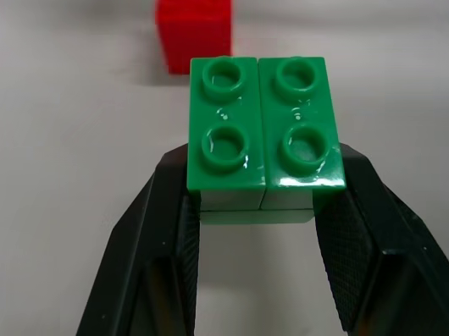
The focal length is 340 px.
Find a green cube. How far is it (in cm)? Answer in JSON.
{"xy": [225, 162], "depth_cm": 6.9}
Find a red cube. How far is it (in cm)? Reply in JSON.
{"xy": [193, 16], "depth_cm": 12.6}
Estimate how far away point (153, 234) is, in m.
0.061
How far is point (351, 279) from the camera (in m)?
0.067
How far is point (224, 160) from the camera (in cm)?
6.9
